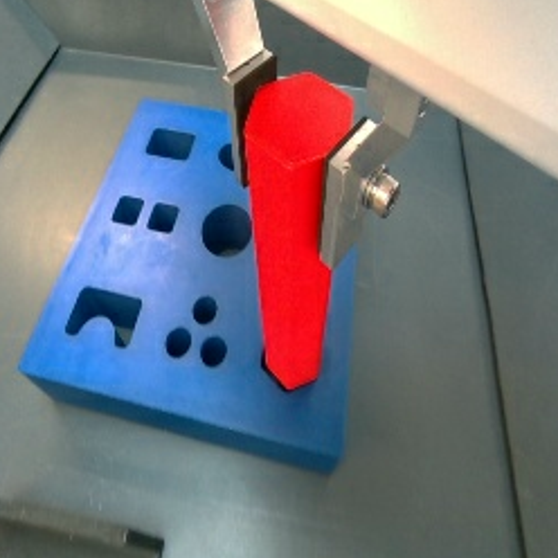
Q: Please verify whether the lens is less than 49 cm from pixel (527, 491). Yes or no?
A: yes
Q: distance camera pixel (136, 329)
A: 25.6 cm
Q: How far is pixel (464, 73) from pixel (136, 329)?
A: 24.3 cm
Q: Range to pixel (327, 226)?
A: 12.4 cm
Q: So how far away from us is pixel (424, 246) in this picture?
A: 35.6 cm
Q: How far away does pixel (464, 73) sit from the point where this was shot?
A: 6.6 cm
